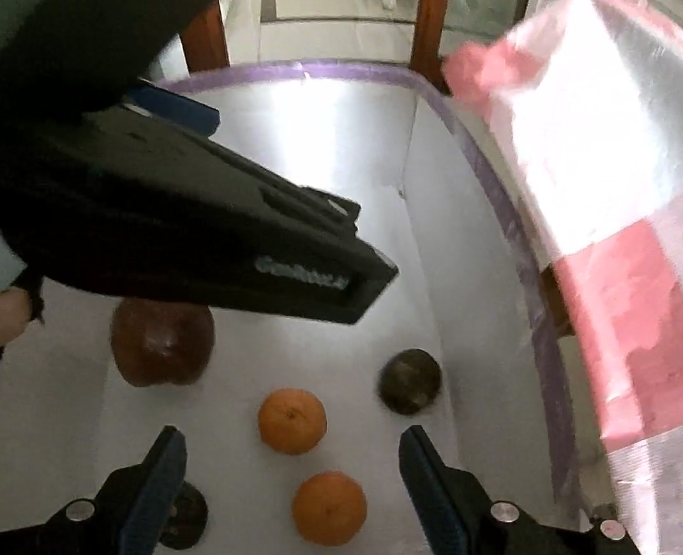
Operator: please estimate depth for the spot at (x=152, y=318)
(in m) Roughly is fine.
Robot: ~0.20 m
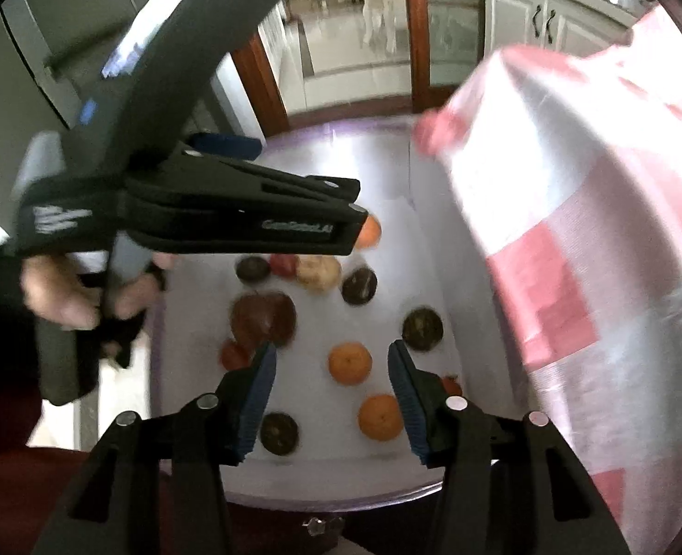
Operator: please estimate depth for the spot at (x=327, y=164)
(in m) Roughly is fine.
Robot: ~0.31 m
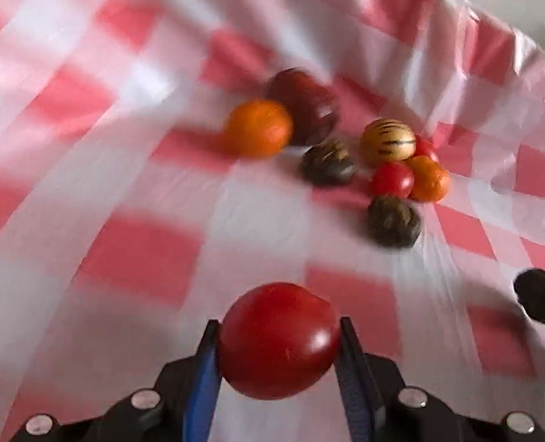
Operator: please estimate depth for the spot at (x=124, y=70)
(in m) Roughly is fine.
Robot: ~0.27 m
